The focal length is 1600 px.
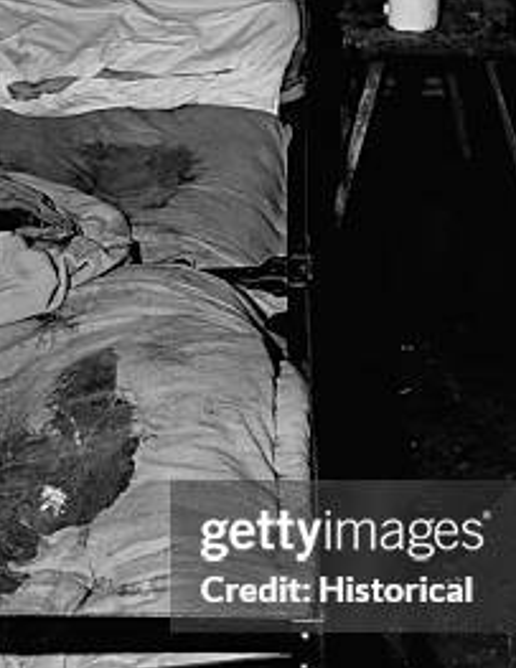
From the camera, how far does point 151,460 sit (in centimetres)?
221

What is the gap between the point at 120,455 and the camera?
225 centimetres

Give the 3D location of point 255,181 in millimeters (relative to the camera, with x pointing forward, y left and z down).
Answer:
(3079, 5, -295)

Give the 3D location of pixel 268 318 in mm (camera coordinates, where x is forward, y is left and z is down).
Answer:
(2666, -17, -26)

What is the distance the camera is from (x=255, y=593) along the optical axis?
2.00 meters

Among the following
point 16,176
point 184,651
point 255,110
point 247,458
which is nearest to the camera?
point 184,651

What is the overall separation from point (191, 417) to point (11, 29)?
1.44 m

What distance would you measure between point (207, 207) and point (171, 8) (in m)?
0.71

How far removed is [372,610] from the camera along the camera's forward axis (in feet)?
9.54

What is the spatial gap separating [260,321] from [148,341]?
10.2 inches

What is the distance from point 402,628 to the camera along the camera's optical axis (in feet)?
9.34

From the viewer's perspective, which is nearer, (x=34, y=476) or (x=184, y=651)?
(x=184, y=651)

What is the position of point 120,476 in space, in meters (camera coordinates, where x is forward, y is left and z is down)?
(2.22, 0.19, 0.20)

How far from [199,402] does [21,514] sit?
30 cm

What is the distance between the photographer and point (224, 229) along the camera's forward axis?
2.89m

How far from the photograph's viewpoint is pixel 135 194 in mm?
3045

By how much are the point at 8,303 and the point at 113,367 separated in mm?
238

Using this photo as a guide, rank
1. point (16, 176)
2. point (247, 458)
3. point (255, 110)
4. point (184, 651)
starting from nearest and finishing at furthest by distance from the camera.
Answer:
1. point (184, 651)
2. point (247, 458)
3. point (16, 176)
4. point (255, 110)

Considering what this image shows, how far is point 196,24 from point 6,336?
1.15m

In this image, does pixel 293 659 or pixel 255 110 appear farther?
pixel 255 110

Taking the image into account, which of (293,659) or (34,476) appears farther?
(34,476)

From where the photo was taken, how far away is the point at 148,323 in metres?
2.47

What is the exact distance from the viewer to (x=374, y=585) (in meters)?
2.96
